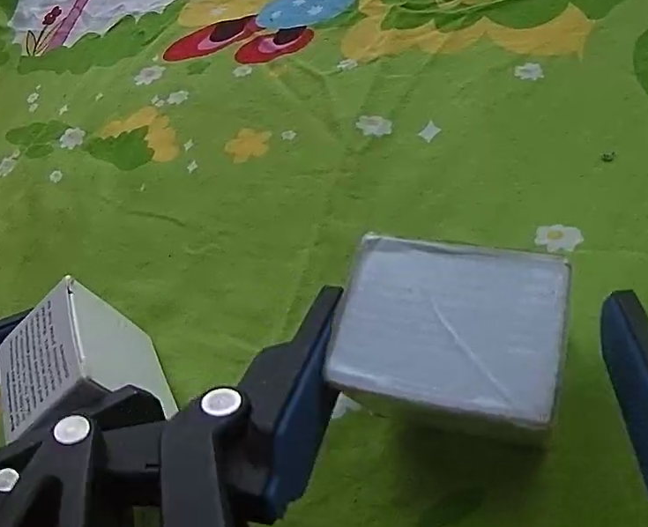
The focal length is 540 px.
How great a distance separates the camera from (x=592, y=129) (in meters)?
0.151

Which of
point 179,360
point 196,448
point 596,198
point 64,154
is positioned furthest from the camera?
point 64,154

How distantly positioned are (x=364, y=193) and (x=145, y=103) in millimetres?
143

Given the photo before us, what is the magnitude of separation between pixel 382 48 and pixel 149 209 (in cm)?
11.5

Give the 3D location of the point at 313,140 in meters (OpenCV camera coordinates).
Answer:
(-0.004, -0.044, 0.194)

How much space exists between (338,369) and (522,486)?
0.054 meters

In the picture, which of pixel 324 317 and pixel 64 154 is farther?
pixel 64 154

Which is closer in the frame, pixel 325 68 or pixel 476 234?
pixel 476 234

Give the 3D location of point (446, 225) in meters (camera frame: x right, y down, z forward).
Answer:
(0.036, -0.011, 0.156)

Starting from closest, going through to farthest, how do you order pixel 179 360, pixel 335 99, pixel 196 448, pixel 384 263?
pixel 196 448 → pixel 384 263 → pixel 179 360 → pixel 335 99

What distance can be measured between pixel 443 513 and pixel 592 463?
0.037 m

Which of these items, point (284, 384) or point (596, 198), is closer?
point (284, 384)

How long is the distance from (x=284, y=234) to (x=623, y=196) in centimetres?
10.7

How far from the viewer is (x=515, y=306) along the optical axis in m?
0.094

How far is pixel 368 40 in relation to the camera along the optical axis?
21.2cm

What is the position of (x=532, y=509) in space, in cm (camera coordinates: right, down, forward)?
(4.3, 5.9, 11.1)

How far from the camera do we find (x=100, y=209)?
0.225 m

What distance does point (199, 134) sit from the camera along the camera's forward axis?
0.734ft

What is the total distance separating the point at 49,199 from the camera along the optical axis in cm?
24.6

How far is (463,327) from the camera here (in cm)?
9.6

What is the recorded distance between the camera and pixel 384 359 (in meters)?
0.099

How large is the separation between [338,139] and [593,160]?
0.290 feet

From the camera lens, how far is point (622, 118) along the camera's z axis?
0.147 meters
